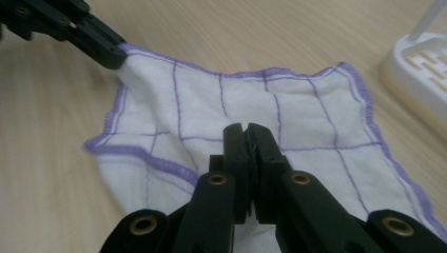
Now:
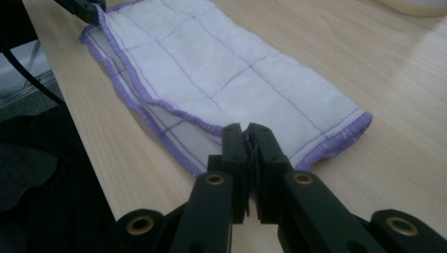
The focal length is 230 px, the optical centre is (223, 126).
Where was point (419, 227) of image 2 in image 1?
on the gripper
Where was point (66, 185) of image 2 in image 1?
out of view
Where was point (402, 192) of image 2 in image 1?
out of view
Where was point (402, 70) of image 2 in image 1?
out of view
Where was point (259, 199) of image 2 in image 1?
on the gripper
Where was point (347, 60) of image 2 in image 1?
out of view
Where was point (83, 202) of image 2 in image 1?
out of view
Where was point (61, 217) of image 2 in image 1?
out of view
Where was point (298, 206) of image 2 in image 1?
on the gripper
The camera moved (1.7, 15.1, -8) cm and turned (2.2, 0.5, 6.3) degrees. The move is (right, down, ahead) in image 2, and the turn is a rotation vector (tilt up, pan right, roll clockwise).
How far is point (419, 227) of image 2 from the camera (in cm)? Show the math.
Match in image 1: it moves with the camera, so can't triangulate
Depth by eye ≈ 5.3 cm
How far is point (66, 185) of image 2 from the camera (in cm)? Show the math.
Match in image 1: out of view, so can't triangulate
Depth by eye ≈ 25.7 cm
